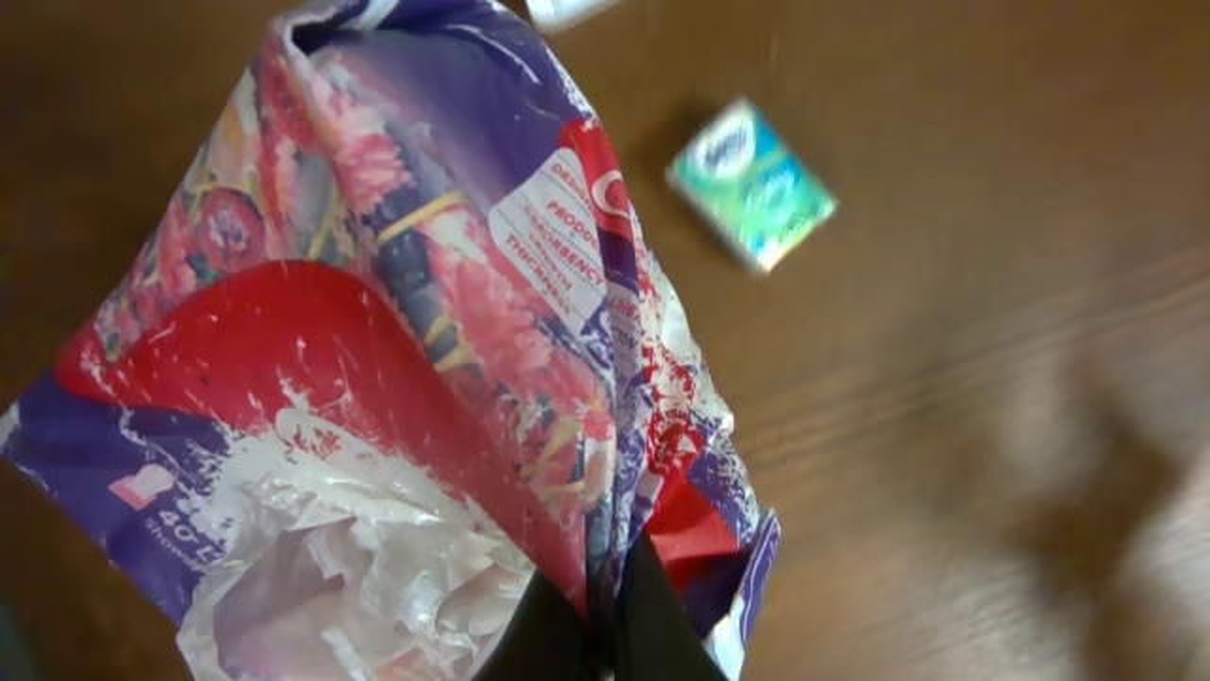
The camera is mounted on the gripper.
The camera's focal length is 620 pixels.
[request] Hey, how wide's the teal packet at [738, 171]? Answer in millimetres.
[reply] Around 78mm.
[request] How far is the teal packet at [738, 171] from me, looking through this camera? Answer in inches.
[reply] Around 12.6in.
